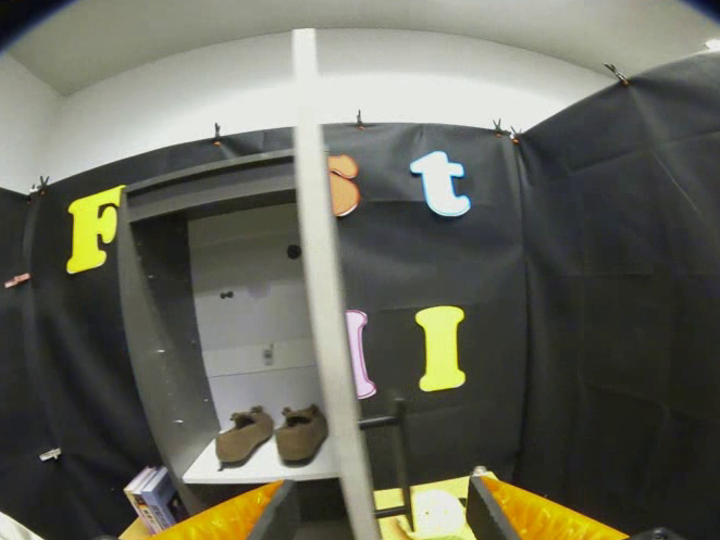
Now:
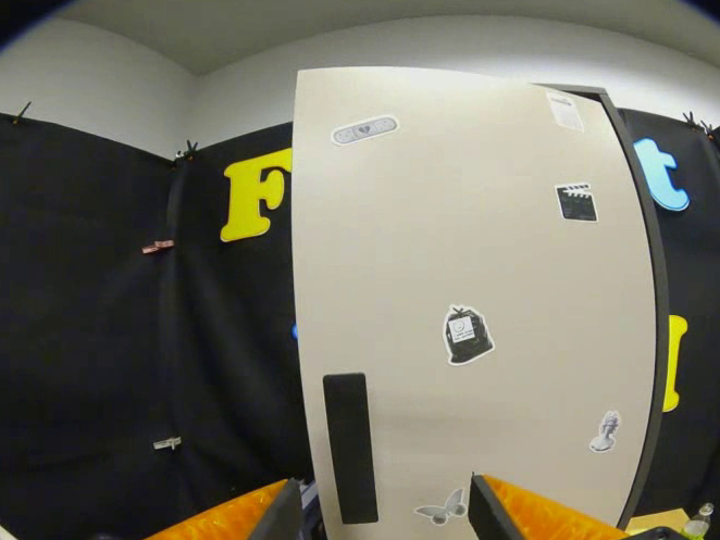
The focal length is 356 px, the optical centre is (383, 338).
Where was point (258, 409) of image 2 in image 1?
[111, 416]
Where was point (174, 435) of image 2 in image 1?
[54, 446]
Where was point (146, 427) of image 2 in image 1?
[31, 442]
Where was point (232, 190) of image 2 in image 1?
[75, 226]
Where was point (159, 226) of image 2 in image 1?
[17, 260]
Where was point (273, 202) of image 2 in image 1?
[107, 237]
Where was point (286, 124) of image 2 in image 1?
[122, 161]
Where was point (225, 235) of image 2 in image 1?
[70, 267]
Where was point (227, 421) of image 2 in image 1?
[91, 430]
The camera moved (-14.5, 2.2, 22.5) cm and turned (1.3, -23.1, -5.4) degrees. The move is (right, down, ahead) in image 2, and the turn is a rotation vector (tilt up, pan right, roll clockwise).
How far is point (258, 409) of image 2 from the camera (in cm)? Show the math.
In image 1: (111, 416)
Lens distortion: too large to triangulate
Depth by eye ~ 97.3 cm
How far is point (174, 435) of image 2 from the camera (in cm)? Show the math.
In image 1: (54, 446)
Lens distortion: too large to triangulate
Depth by eye ~ 96.3 cm
